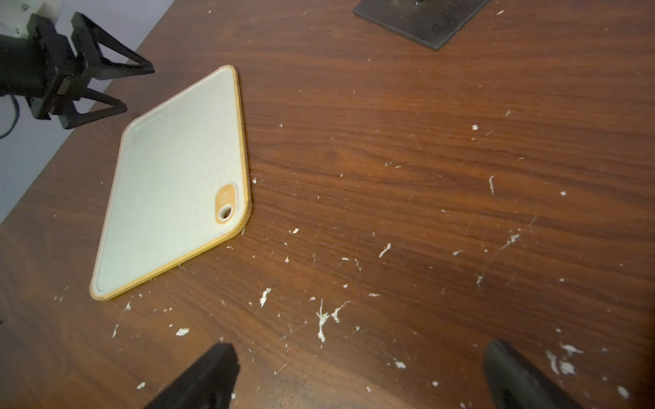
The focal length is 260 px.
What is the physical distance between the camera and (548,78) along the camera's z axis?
0.655ft

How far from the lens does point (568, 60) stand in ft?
0.65

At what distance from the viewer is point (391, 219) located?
0.660ft

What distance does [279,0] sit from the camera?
0.43m

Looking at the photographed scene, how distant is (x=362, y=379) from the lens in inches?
6.48

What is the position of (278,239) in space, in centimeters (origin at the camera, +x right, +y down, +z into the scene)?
(-4.3, 3.0, 23.6)

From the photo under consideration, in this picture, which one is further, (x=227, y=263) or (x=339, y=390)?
(x=227, y=263)

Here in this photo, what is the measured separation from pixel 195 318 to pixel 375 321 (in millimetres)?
164

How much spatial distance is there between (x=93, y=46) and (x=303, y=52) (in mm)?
257

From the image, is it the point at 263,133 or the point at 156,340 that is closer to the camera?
the point at 156,340

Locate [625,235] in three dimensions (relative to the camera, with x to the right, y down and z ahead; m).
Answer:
(0.183, 0.018, 0.142)

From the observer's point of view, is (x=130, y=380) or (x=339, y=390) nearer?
(x=339, y=390)

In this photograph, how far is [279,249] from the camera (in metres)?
0.23

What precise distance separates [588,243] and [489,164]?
0.253ft

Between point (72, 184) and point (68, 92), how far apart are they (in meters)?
0.16

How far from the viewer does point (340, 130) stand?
0.26 metres

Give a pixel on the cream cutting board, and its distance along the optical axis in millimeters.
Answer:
[174,180], 330 millimeters

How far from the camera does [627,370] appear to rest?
121 millimetres
